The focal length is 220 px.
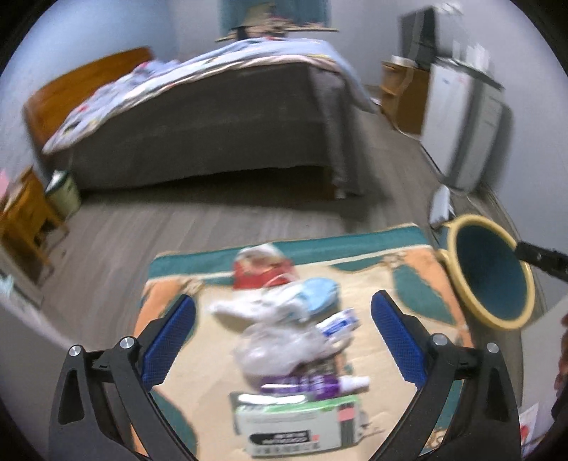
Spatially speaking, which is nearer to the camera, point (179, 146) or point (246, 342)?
point (246, 342)

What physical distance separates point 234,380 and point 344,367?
5.50 inches

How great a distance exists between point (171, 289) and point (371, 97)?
2577 millimetres

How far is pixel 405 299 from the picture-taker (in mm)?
275

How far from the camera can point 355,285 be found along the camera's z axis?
303mm

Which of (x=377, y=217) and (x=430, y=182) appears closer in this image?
(x=377, y=217)

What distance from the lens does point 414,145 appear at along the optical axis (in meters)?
1.124

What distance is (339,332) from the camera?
25.3cm

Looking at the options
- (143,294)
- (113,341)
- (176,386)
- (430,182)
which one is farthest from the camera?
(430,182)

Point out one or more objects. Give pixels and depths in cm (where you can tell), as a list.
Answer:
- red packet [263,268]: 30.0 cm
- purple tube [312,385]: 19.7 cm
- crumpled white wrapper [256,307]: 25.0 cm
- patterned rug [408,284]: 28.9 cm
- clear plastic bag [280,349]
- green-and-white box [295,422]: 15.7 cm

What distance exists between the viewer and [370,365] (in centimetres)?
22.5

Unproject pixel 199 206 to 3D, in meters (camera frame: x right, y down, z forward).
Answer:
(-0.337, -0.110, 0.816)

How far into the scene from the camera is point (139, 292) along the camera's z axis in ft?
1.873

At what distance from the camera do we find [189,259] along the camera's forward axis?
1.131 feet

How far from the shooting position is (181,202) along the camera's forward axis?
0.846 m

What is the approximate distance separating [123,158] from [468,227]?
127.0 cm

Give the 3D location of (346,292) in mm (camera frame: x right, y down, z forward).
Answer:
(89, 83, 299)

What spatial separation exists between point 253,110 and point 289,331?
0.613 m
